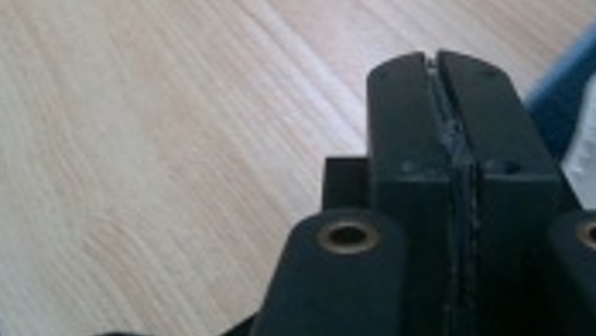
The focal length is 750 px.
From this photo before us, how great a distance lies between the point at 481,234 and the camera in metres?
0.077

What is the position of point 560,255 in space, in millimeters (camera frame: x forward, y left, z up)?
(67, -24, -8)

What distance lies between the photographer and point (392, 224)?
0.241 feet

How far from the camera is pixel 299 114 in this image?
17.3cm

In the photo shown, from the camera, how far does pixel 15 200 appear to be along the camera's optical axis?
0.585 feet

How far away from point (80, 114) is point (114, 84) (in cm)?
1.1

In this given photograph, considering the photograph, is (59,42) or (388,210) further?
(59,42)

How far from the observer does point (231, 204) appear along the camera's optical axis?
0.547 ft

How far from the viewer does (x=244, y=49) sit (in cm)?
18.4

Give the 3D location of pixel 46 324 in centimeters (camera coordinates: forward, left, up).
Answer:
(16.4, 5.1, -3.1)

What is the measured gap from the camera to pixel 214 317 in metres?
0.157

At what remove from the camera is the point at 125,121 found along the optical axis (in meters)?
0.182

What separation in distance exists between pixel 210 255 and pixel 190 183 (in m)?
0.018

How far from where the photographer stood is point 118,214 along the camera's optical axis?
0.171 m

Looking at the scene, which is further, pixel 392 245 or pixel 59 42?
pixel 59 42

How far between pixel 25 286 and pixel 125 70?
0.180 feet

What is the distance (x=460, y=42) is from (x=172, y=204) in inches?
2.98

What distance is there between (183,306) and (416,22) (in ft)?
0.275

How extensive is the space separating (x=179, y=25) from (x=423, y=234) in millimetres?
128

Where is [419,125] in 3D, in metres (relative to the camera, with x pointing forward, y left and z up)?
(0.087, -0.014, 0.005)
